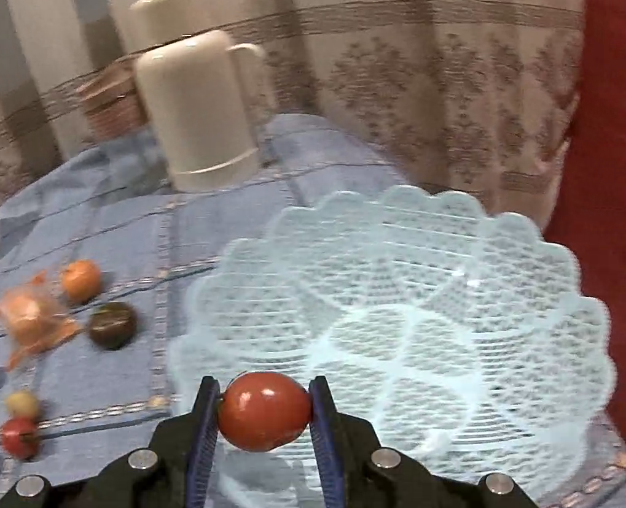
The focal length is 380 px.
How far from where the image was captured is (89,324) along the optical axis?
0.248 meters

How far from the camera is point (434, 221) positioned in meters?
0.248

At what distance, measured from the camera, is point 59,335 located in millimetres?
259

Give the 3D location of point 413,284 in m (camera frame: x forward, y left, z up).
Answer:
(0.248, -0.068, -0.019)

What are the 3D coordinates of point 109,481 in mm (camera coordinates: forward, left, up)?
(58, 40, -46)

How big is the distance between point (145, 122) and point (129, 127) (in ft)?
0.071

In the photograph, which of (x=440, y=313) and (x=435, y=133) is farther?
(x=435, y=133)

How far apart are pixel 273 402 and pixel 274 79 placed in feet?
2.084

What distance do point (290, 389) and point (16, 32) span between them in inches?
28.69

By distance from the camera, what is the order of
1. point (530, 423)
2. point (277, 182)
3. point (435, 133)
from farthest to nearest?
1. point (435, 133)
2. point (277, 182)
3. point (530, 423)

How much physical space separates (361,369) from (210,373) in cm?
8.6

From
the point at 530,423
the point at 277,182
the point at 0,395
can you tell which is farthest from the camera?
the point at 277,182

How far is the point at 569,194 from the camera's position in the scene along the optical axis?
844 millimetres

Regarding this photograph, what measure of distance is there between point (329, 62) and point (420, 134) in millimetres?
261

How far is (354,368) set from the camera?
0.688ft

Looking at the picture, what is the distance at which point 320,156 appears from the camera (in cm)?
45.4

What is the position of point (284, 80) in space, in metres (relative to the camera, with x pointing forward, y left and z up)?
(0.631, 0.042, 0.315)

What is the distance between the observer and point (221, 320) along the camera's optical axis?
204mm

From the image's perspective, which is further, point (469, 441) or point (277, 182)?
point (277, 182)

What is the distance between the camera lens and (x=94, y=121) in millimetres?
386

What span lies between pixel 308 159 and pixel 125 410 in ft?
1.128

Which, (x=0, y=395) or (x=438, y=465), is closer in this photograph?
(x=438, y=465)

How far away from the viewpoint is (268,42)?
58.6cm
